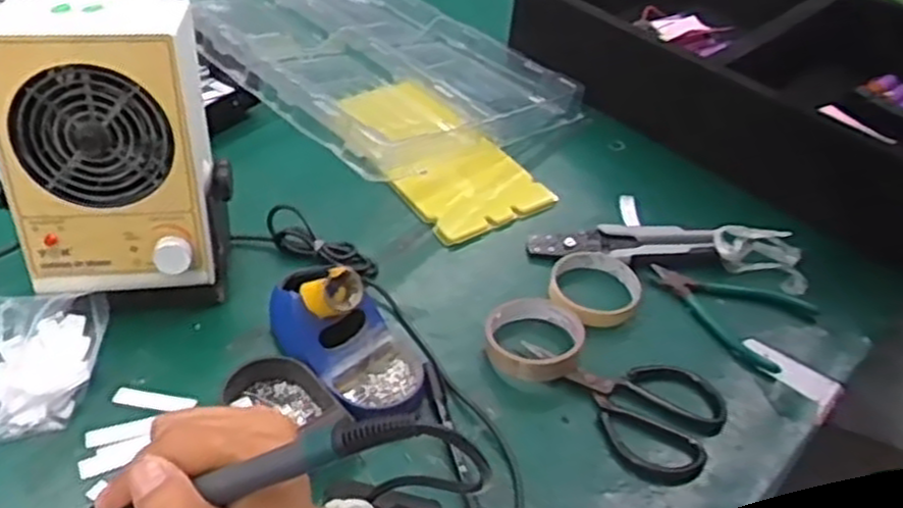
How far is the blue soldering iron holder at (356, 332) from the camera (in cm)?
64.6
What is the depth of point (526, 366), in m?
0.679
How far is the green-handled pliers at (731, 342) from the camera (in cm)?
77.1
